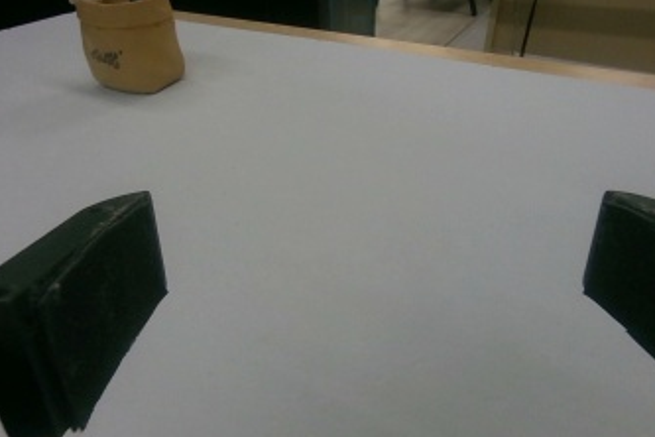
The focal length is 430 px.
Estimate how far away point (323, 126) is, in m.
0.332
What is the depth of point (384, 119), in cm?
33.9
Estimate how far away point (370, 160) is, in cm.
29.2
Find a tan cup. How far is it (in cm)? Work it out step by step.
Location: (128, 28)
Opposite edges: (85, 48), (173, 28)
Apparent size = sqrt((173 - 85)**2 + (48 - 28)**2) = 90 px
True size ~ 7.8 cm
Distance from the camera = focal length * true size / apparent size = 430 * 7.8 / 90 = 37.3 cm
